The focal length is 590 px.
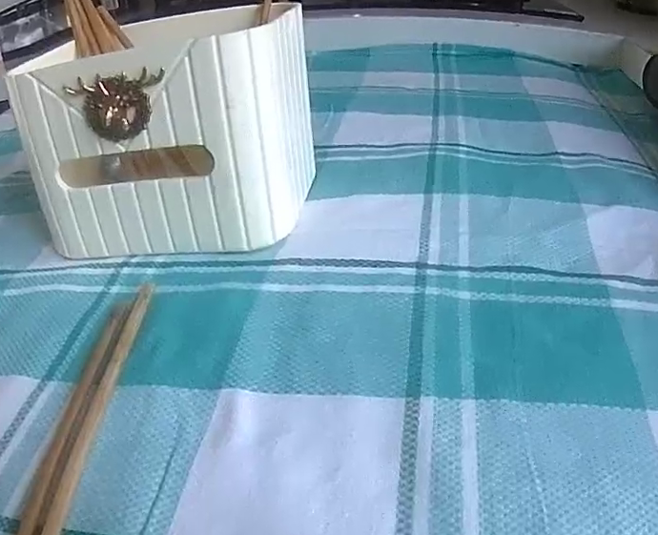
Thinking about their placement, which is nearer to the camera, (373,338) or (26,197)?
(373,338)

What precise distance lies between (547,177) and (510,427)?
0.775ft

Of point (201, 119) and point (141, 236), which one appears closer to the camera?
point (201, 119)

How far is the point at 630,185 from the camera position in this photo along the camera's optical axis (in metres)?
0.382

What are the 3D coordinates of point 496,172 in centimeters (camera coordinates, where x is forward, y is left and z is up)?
(39.9, -11.6, 7.0)

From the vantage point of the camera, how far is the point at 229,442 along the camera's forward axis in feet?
0.695

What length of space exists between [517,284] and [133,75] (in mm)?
219

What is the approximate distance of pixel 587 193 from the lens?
0.371 metres

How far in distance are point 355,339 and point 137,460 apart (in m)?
0.107

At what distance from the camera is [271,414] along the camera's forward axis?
22.4 centimetres

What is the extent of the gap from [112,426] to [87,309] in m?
0.096

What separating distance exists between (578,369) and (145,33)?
0.350m

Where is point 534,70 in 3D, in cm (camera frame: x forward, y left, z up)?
(66.0, -24.3, 25.1)

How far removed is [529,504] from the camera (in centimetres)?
17.7

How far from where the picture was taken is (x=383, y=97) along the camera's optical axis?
1.855 ft

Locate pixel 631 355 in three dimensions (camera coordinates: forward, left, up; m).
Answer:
(0.236, -0.135, -0.034)

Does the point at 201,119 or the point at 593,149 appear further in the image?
the point at 593,149

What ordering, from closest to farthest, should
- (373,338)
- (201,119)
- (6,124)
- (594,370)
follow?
(594,370)
(373,338)
(201,119)
(6,124)

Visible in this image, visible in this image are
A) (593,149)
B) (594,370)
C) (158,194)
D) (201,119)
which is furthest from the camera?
(593,149)

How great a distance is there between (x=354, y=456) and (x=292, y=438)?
0.082ft

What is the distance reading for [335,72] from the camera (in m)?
0.665

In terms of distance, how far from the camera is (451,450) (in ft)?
0.658

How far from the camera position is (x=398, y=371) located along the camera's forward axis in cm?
23.9
